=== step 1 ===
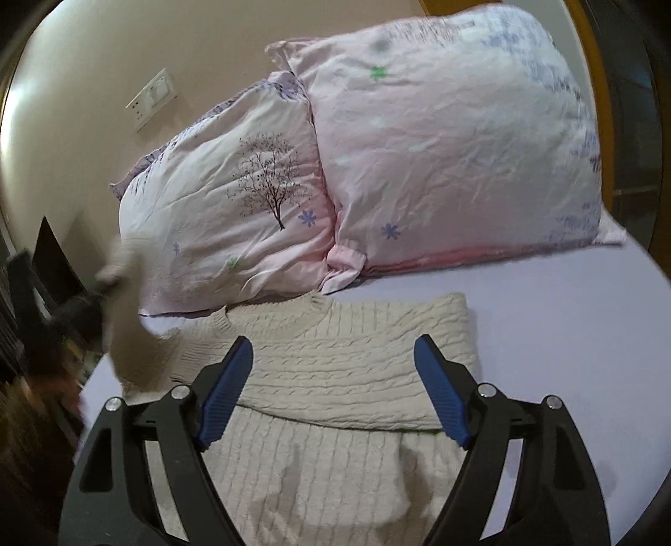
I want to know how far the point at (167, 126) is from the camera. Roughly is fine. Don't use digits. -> four hundred fifty-four millimetres
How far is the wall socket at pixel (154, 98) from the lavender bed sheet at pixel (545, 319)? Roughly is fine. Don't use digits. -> eight hundred eighty millimetres
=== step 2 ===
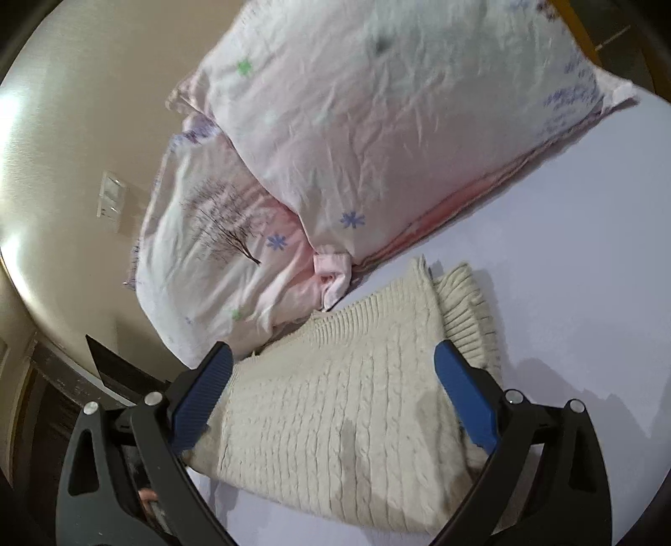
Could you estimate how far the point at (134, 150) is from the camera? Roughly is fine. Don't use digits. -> four hundred millimetres
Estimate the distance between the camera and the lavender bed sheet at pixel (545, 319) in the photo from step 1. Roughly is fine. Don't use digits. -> two hundred twenty-seven millimetres
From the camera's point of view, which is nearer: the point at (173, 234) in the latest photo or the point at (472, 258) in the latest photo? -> the point at (472, 258) in the latest photo
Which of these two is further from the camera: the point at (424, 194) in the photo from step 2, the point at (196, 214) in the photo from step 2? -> the point at (196, 214) in the photo from step 2
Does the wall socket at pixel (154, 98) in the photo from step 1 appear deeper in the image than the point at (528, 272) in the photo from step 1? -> yep
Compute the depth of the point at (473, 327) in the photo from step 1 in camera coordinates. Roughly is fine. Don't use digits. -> two hundred sixty-nine millimetres
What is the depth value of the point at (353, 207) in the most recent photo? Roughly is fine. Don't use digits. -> two hundred seventy-six millimetres
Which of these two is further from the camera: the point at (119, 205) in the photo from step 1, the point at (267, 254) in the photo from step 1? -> the point at (119, 205) in the photo from step 1
